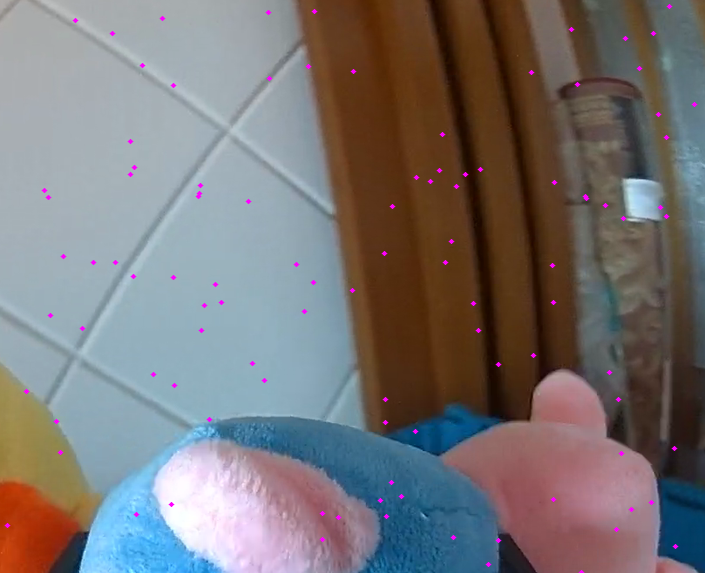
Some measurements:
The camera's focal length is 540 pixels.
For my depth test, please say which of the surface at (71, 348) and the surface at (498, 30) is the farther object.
It's the surface at (498, 30).
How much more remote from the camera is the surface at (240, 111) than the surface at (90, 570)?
Just about 74.2 cm.
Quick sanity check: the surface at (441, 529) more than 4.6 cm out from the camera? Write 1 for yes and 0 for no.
1
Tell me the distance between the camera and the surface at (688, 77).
The surface at (688, 77) sits about 112.6 cm away.
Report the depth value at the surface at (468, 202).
87.9 cm or so.
